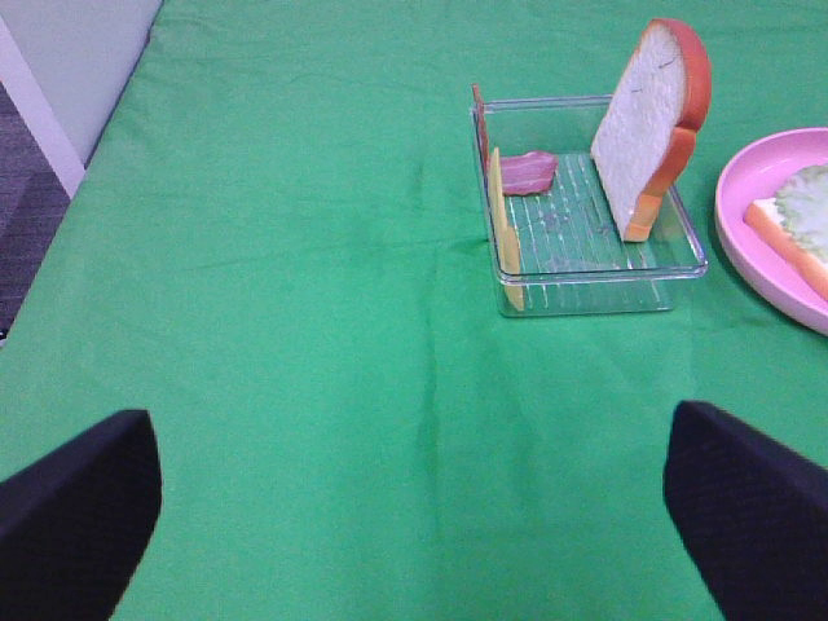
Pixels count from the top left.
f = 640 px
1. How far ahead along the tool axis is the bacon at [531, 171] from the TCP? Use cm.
41.9
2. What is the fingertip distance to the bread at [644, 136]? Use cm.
38.7
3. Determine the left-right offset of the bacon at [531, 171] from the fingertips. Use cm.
10.4 to the right
